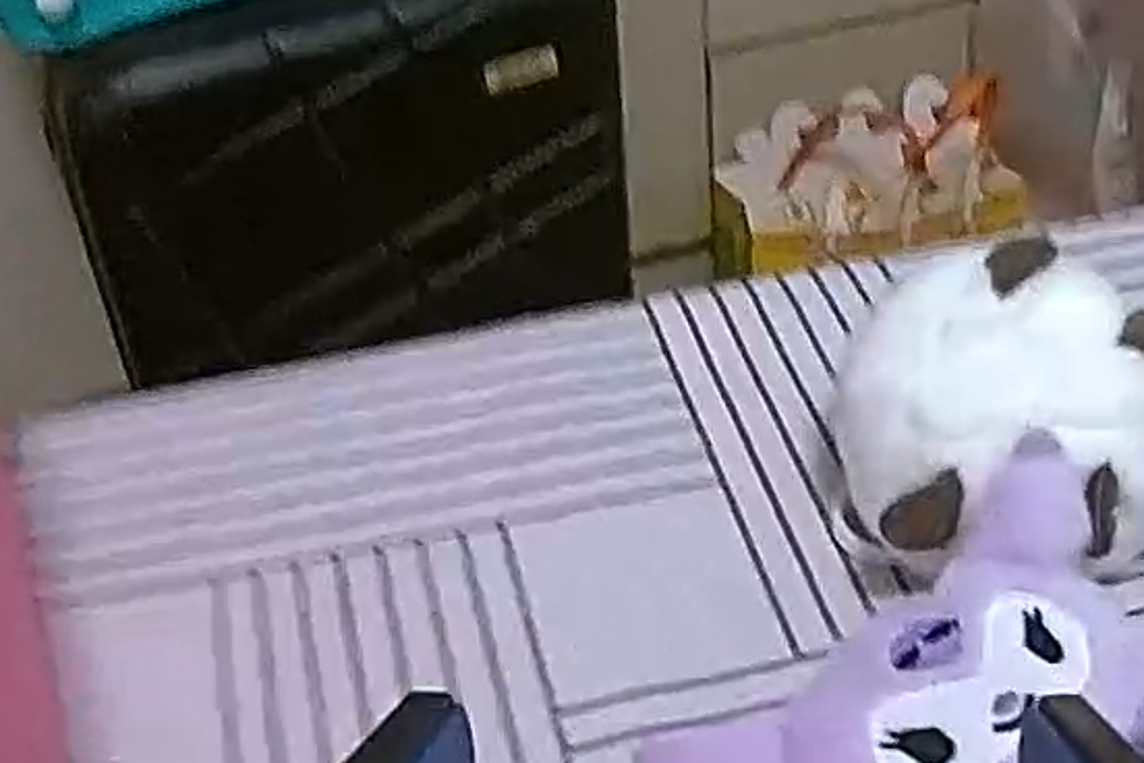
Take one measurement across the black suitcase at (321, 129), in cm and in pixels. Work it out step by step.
True size ≈ 35.1 cm
Endpoints: (64, 178), (618, 73)
Apparent size = √((618 − 64)² + (178 − 73)²) = 564 px
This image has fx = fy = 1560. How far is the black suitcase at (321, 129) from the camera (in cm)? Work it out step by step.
Depth = focal length × true size / apparent size = 1560 × 35.1 / 564 = 97.1 cm
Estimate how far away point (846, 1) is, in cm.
128.2
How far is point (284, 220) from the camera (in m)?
0.922
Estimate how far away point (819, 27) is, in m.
1.287
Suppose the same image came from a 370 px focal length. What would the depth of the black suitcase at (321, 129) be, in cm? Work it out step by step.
Depth = focal length × true size / apparent size = 370 × 35.1 / 564 = 23.0 cm
